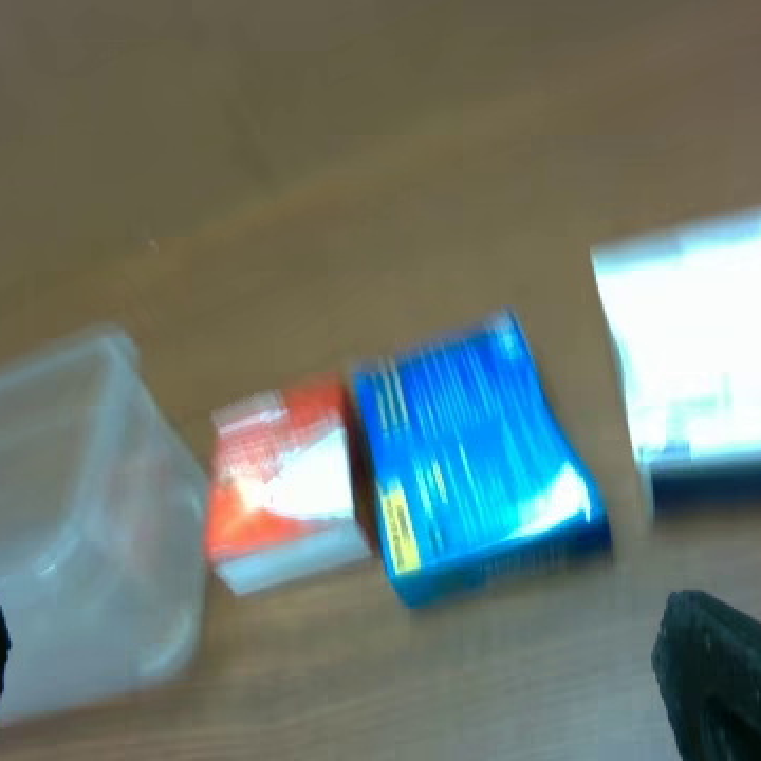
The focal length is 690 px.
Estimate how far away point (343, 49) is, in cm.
53.6
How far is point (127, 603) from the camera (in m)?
0.26
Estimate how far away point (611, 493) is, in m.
0.27
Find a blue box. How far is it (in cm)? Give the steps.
Pixel: (489, 497)
Endpoints: (378, 485), (559, 428)
Size in the image = √((559 - 378)² + (485 - 428)²) = 190 px
Physical size ≈ 7.5 cm
Depth = focal length × physical size / size in the image = 690 × 7.5 / 190 = 27.2 cm
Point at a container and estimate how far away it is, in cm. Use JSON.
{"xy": [20, 489], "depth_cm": 37.4}
